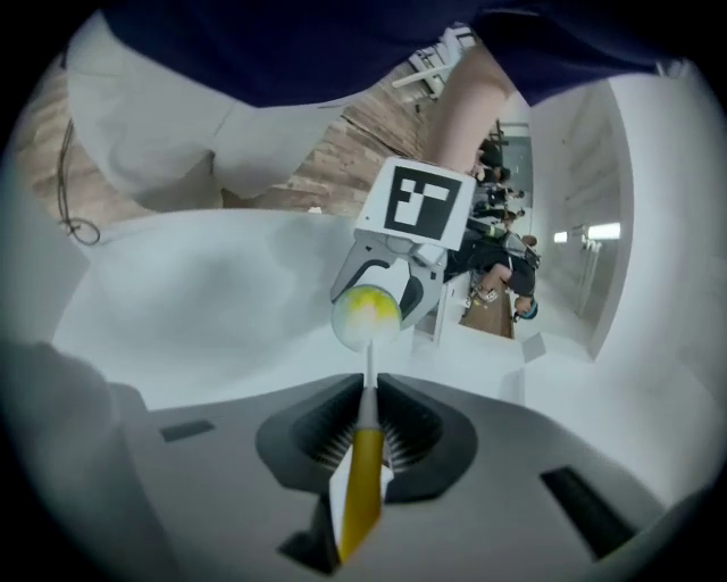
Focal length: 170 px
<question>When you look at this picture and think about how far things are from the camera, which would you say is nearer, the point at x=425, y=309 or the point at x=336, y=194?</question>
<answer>the point at x=425, y=309</answer>
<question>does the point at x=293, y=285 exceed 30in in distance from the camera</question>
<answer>no</answer>
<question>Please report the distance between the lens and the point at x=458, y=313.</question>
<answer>66.6in</answer>
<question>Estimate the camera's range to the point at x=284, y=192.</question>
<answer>34.7in</answer>
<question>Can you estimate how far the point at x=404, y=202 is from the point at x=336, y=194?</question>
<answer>49.0in</answer>
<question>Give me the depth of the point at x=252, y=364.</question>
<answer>10.2in</answer>
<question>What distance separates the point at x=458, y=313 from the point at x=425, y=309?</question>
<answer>68.0in</answer>
